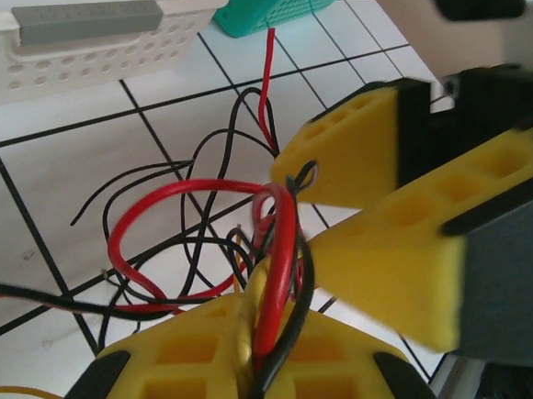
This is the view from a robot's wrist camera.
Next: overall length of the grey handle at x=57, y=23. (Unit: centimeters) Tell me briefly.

Along its longest axis, the grey handle at x=57, y=23 measures 7.6 centimetres.

